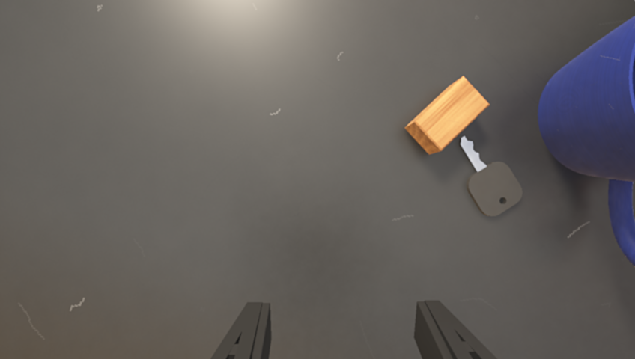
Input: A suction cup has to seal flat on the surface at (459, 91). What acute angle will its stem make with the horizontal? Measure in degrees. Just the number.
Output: 90
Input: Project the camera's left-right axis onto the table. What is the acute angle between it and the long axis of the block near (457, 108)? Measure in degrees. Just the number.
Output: 43
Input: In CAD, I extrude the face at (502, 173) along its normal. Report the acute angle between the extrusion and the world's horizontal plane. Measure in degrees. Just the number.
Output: 90
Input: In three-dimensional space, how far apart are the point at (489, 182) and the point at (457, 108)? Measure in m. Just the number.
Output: 0.047
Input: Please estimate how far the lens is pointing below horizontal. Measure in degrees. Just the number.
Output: 87
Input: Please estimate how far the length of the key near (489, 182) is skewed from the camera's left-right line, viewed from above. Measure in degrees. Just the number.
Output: 58
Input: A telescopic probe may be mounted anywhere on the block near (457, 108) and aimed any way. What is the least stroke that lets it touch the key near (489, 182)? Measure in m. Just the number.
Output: 0.005
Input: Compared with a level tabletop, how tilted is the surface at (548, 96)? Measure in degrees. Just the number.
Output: 81
